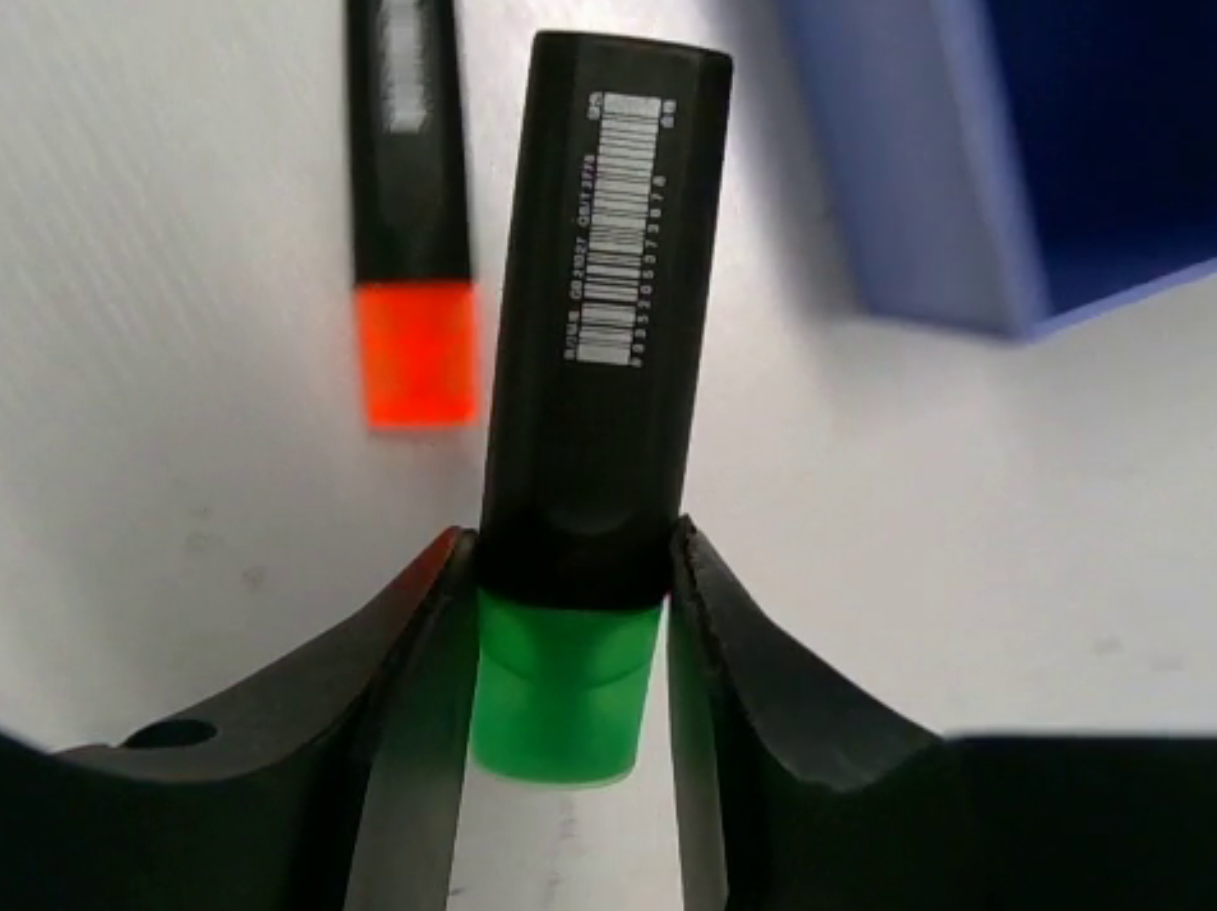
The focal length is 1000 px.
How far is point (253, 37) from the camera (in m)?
0.221
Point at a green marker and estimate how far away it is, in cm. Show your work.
Location: (608, 266)
Opposite edges: (550, 785), (634, 42)
Span in pixels = √((634 − 550)² + (785 − 42)²) = 748 px
Real span ≈ 9.9 cm
Distance = focal length × real span / span in pixels = 1000 × 9.9 / 748 = 13.2 cm
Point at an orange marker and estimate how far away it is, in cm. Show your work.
Location: (409, 195)
Opposite edges: (353, 192), (466, 186)
Span in pixels = √((466 − 353)² + (192 − 186)²) = 113 px
Real span ≈ 2.5 cm
Distance = focal length × real span / span in pixels = 1000 × 2.5 / 113 = 22.1 cm
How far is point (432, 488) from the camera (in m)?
0.245
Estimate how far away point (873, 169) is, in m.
0.221
